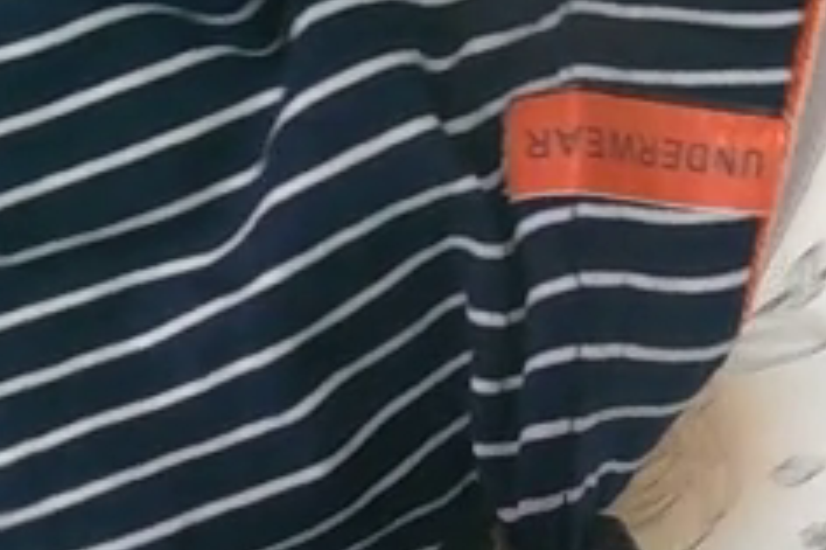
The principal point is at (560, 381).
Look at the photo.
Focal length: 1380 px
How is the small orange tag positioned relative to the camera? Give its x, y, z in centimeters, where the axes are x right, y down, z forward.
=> (0.1, -2.3, 13.1)
